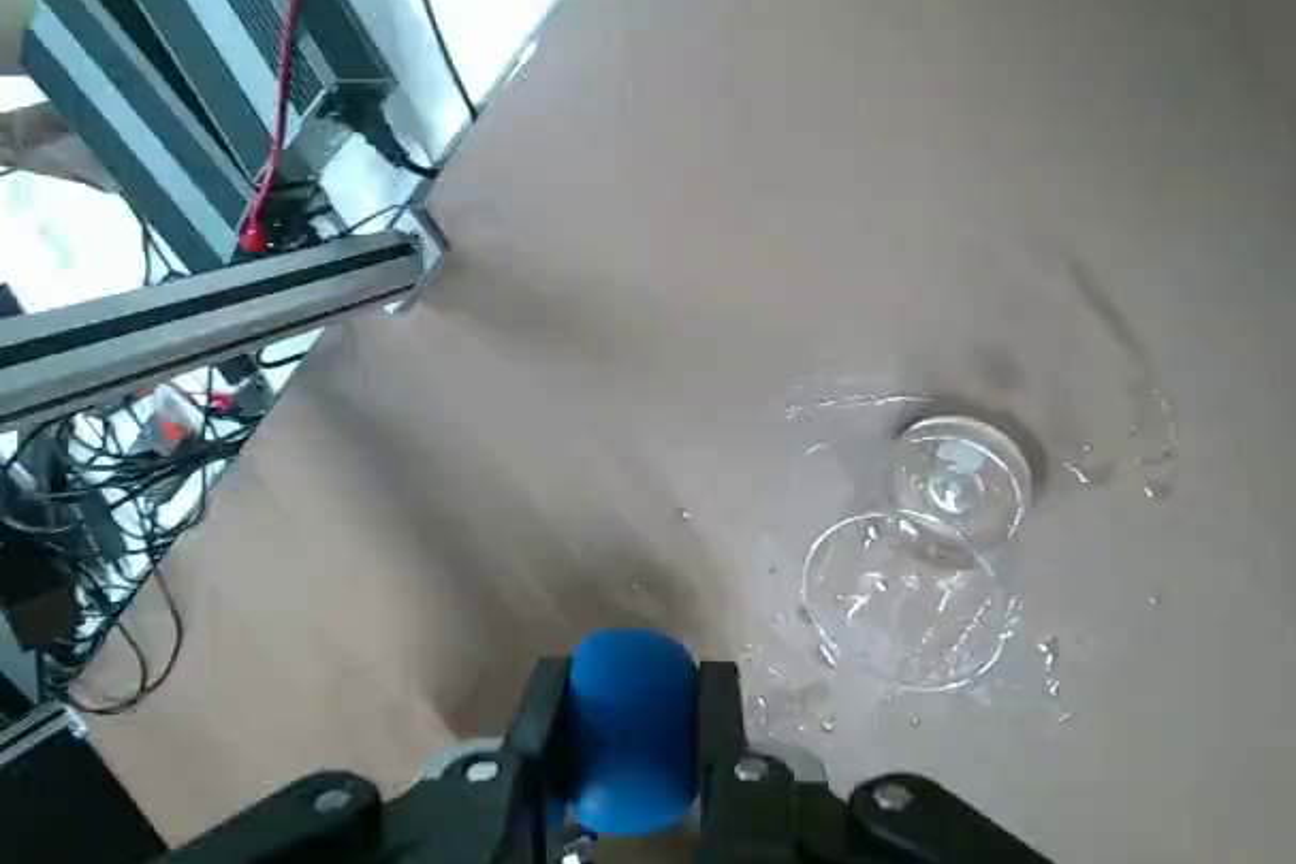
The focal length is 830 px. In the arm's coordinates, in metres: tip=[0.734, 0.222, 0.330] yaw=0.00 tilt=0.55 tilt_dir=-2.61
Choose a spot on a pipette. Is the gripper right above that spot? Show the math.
Pipette: pixel (630, 717)
Going straight down, the gripper lands at: (968, 302)
Offset right in the image: about 0.009 m (as if seen from straight overhead; perspective puts the point's pixel left of the landing spot)
Offset up in the image: about 0.014 m (as if seen from straight overhead; perspective puts the point's pixel below the landing spot)
Image right, in the arm's axes = (cos(yaw), sin(yaw)) = (cos(0.00), sin(0.00)) = (1.000, 0.000)
Image up, in the arm's axes = (-sin(yaw), cos(yaw)) = (0.000, 1.000)
Move = offset right * image right + offset up * image up = 0.009 * (1.000, 0.000) + 0.014 * (0.000, 1.000) = (0.009, 0.014) m
Target = tip + move = (0.734, 0.222) + (0.009, 0.014) = (0.743, 0.236) m
Length of the move = sqrt(0.009^2 + 0.014^2) = 0.017 m
Lined up (within 0.02 m)? 0.017 < 0.02, so yes
